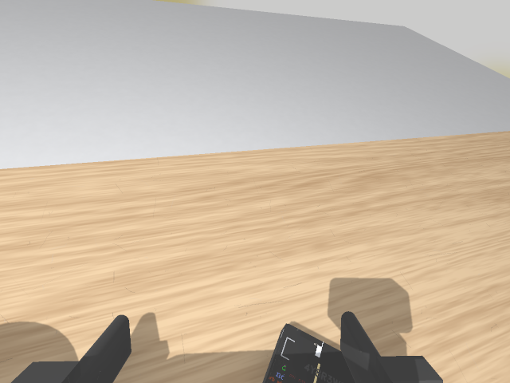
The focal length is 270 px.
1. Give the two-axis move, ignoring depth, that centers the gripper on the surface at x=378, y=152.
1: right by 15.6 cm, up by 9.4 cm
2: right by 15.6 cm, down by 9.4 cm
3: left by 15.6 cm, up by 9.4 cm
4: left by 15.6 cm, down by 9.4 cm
1
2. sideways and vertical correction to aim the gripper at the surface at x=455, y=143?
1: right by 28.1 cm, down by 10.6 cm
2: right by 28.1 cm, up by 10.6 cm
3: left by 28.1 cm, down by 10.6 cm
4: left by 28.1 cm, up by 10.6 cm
2
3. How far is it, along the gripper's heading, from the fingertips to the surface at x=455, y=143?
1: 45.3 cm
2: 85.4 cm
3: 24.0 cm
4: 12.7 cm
3
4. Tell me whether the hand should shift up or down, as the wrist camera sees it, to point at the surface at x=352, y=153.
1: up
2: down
1
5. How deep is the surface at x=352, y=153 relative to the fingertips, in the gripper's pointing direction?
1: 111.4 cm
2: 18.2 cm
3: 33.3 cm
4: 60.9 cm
2
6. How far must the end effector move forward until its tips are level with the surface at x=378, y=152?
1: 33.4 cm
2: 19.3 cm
2
